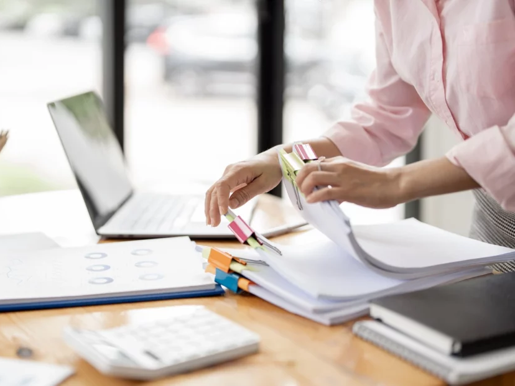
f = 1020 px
Checking: how far is the blue clipboard at (58, 304) from my camera right now?
Options: 40.7 inches | 6.6 inches | 22.2 inches | 12.1 inches
40.7 inches
distance camera the calculator at (163, 345)
Options: 69.3 inches | 135.3 inches | 35.5 inches
35.5 inches
what is distance between the blue clipboard at (58, 304) and the point at (249, 280)
Options: 7.7 inches | 3.9 inches | 15.2 inches
7.7 inches
Which would the camera see as farther away: the point at (249, 280) or the laptop at (119, 187)?
Options: the point at (249, 280) | the laptop at (119, 187)
the laptop at (119, 187)
What's the range from the camera to the point at (49, 288)?
Options: 25.0 inches | 41.5 inches
41.5 inches
What's the depth of the point at (349, 272) in this frame?
Options: 41.1 inches | 19.7 inches
41.1 inches
Depth to the point at (106, 309), please.
Options: 23.2 inches | 40.5 inches
40.5 inches
